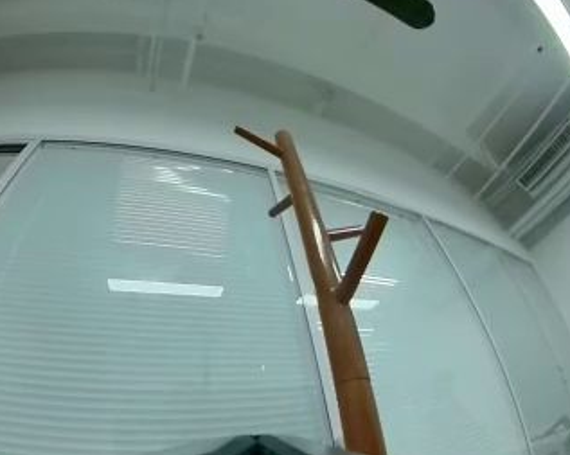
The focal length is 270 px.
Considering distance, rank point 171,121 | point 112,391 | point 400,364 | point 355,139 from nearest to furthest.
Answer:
point 112,391
point 400,364
point 171,121
point 355,139

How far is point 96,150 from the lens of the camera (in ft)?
3.034

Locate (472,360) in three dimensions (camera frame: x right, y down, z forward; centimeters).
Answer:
(75.9, 47.2, 89.0)

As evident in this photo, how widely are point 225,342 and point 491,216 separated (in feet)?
8.740

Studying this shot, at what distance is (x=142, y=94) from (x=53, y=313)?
1.270 metres

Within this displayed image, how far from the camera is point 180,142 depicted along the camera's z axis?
1.110m

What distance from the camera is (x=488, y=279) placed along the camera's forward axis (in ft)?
4.570

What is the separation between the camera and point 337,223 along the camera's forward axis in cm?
110.4

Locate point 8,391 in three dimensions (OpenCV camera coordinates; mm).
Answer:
(-569, 295, 316)

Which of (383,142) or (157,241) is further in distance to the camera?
(383,142)

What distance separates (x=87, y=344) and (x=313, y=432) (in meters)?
0.581

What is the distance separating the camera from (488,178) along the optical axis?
243.5 cm

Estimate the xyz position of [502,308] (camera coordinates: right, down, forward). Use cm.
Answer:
(120.4, 36.3, 126.2)

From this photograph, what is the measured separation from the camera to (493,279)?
143.4cm

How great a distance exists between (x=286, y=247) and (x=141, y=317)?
1.726 ft

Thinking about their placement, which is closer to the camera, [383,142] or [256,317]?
[256,317]

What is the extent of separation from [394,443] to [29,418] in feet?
2.877

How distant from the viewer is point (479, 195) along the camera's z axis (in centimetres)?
246.1

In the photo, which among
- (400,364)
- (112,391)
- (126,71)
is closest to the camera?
(112,391)

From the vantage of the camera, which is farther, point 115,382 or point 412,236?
point 412,236

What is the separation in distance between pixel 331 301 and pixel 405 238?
3.835ft

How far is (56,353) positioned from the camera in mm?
422

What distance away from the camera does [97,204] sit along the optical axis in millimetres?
753
